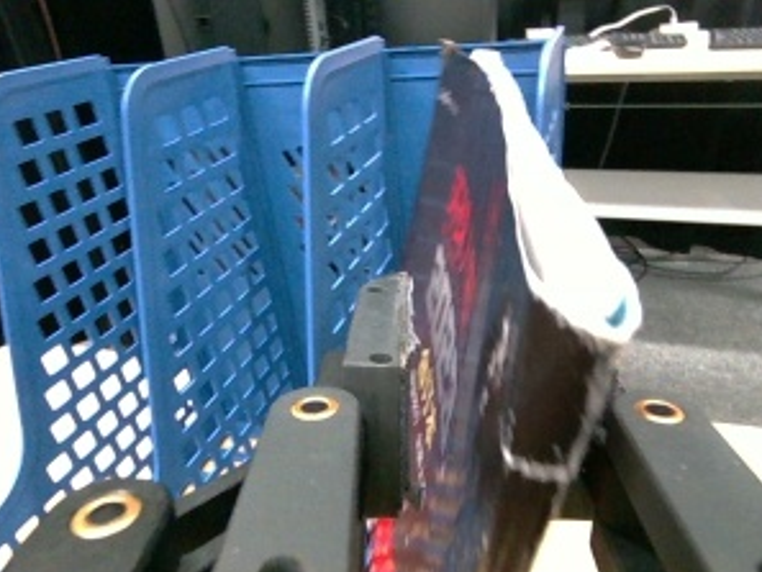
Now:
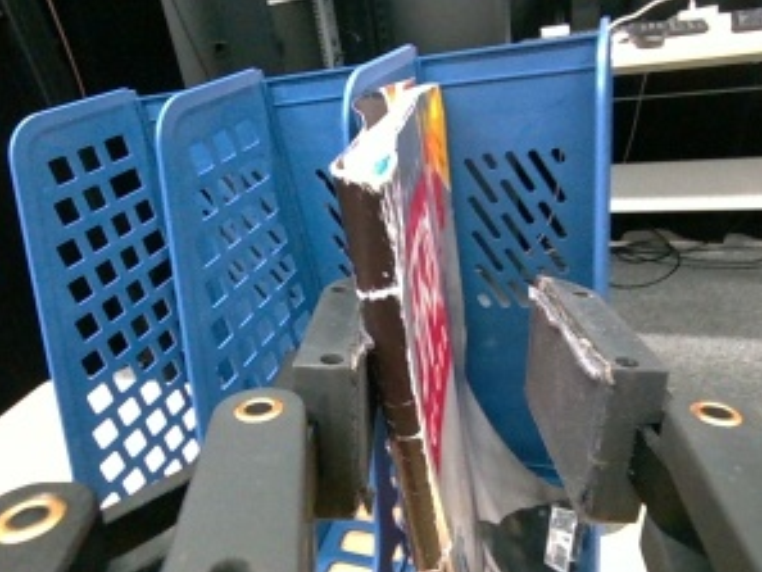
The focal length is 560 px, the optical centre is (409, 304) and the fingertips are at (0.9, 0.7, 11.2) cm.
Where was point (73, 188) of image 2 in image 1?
[38, 150]
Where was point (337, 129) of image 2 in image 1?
[301, 112]
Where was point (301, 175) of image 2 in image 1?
[267, 155]
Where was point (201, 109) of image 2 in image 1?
[170, 82]
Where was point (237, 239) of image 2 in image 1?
[200, 212]
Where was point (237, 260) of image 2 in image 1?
[199, 232]
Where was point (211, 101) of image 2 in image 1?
[181, 75]
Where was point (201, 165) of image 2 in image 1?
[167, 137]
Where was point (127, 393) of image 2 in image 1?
[82, 357]
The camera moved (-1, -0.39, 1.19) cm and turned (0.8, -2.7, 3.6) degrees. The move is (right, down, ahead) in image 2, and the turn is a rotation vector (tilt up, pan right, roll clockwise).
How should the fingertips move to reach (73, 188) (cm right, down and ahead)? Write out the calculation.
Same point in image 1: (38, 150)
Lens distortion: small
Corrected for the turn = (38, 150) rotated by (-0.8, 2.7, -3.6) degrees = (68, 185)
Parallax in x = 68 − 73 = -5 px, too small to triangulate
Depth ≈ 27.6 cm
Right of the camera ≈ -16.7 cm
Down from the camera ≈ -5.8 cm
From the fingertips = (right, down, depth) − fingertips = (-16.7, -5.8, 27.6) − (0.9, 0.7, 11.2) = (-17.6, -6.5, 16.4) cm
Would closing now pinch that exact spot? no
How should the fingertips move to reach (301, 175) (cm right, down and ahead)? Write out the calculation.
Same point in image 1: (267, 155)
Lens distortion: small
Corrected for the turn = (267, 155) rotated by (-0.8, 2.7, -3.6) degrees = (287, 173)
Parallax in x = 287 − 301 = -14 px
Pixels from centre = 287 − 409 = -122 px
Depth = (focal length × move right − pixels from centre × move ahead) / parallax = (560 × (-1) − (-122) × 1.19) / (-14) = (-560 − (-145.18)) / (-14) = -414.82 / (-14) = 29.6 cm
Right of the camera = (x − centre x) × depth / focal length = (301 − 409) × 29.6 / 560 = -5.7 cm
Down from the camera = (y − centre y) × depth / focal length = (175 − 304) × 29.6 / 560 = -6.8 cm
From the fingertips = (right, down, depth) − fingertips = (-5.7, -6.8, 29.6) − (0.9, 0.7, 11.2) = (-6.6, -7.5, 18.4) cm
Would closing now pinch that exact spot? no
